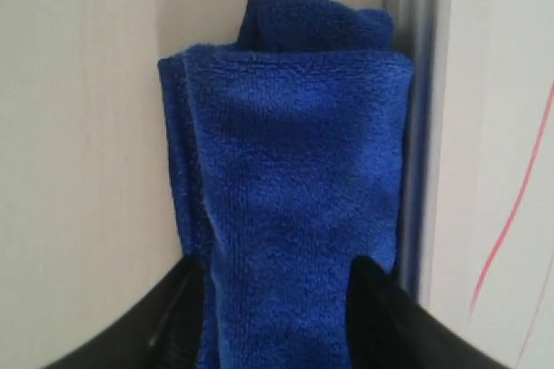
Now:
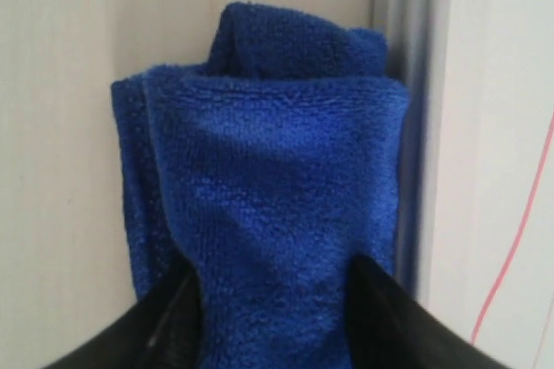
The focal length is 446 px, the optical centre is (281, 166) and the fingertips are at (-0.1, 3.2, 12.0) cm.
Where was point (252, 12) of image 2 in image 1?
out of view
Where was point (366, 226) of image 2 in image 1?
[369, 180]
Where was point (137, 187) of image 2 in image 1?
[180, 148]
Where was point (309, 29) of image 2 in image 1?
[320, 10]
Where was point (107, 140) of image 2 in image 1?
[156, 109]
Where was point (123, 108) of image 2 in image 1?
[169, 82]
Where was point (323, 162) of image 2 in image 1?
[332, 122]
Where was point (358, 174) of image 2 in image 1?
[361, 132]
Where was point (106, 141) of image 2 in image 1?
[155, 110]
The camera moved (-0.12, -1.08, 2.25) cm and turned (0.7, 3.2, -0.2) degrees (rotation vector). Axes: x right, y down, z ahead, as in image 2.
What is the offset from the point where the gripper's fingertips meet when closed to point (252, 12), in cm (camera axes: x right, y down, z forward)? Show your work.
Match in image 1: out of view, so can't triangulate
Depth ≈ 10.8 cm
Right of the camera = (x - centre x) × depth / focal length = (252 - 281) × 10.8 / 446 = -0.7 cm
Down from the camera = (y - centre y) × depth / focal length = (12 - 166) × 10.8 / 446 = -3.7 cm
Offset = (right, down, depth) - fingertips = (-0.7, -3.7, 10.8) - (-0.1, 3.2, 12.0) = (-0.6, -6.9, -1.2) cm
Is that point where the fingertips would close? no
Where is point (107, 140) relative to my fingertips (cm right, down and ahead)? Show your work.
Match in image 1: (156, 109)
Lens distortion: small
Without the rotation = (156, 109) rotated by (-0.7, -3.2, 0.2) degrees = (129, 113)
Disparity in y = 113 - 140 = -27 px
Pixels from centre = 113 - 166 = -53 px
Depth = (focal length × move down - pixels from centre × move ahead) / disparity = (446 × (-1.08) - (-53) × 2.25) / (-27) = (-481.68 - (-119.25)) / (-27) = -362.43 / (-27) = 13.4 cm
Right of the camera = (x - centre x) × depth / focal length = (107 - 281) × 13.4 / 446 = -5.2 cm
Down from the camera = (y - centre y) × depth / focal length = (140 - 166) × 13.4 / 446 = -0.8 cm
Offset = (right, down, depth) - fingertips = (-5.2, -0.8, 13.4) - (-0.1, 3.2, 12.0) = (-5.1, -4.0, 1.4) cm
Is that point where the fingertips would close? no
